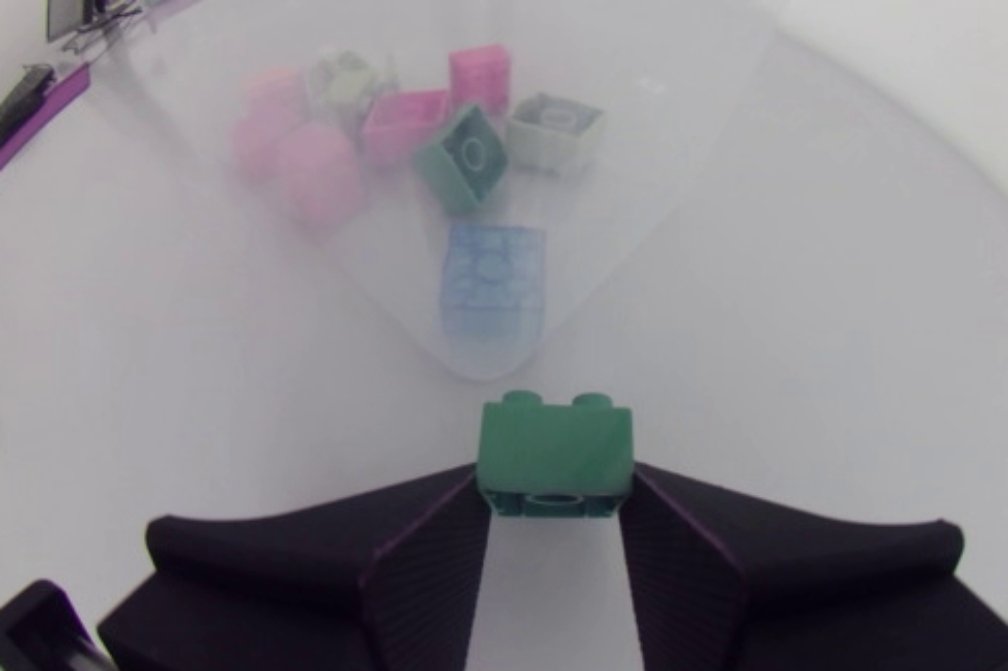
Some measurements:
(1) Where in the image do you see a green duplo brick, and how far from the camera (in centimetres)?
Solution: 556,444, 9 cm
